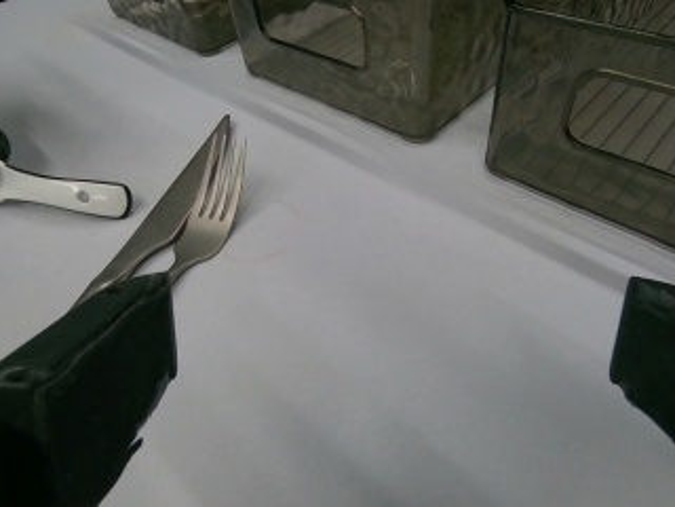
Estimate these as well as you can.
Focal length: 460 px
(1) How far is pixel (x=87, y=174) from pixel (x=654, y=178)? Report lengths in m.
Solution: 0.270 metres
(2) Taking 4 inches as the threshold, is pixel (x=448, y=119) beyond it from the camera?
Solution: Yes
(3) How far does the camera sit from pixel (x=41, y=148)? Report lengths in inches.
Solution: About 10.9 inches.
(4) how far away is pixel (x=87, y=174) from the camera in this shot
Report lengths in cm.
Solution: Pixel (x=87, y=174) sits about 25.3 centimetres away.
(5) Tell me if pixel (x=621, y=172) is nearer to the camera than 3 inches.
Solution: No
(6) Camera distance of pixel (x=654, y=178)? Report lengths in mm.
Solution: The camera is 168 millimetres from pixel (x=654, y=178).
